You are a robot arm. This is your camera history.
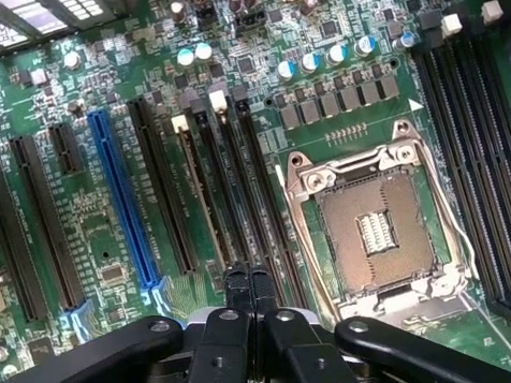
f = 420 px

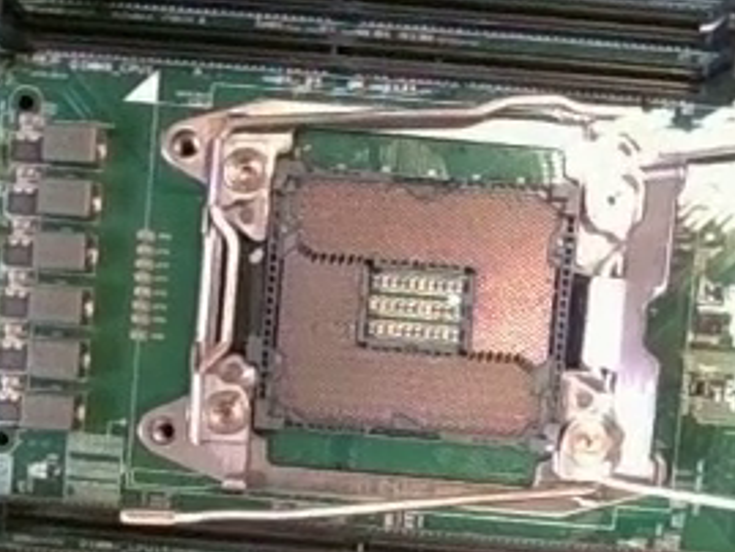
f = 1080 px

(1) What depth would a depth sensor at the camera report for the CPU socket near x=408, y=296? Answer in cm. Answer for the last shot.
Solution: 21.0
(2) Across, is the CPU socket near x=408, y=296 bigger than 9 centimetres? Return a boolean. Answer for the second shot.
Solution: False
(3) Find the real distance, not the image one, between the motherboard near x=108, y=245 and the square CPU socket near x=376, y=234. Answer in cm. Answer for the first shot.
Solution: 13.6
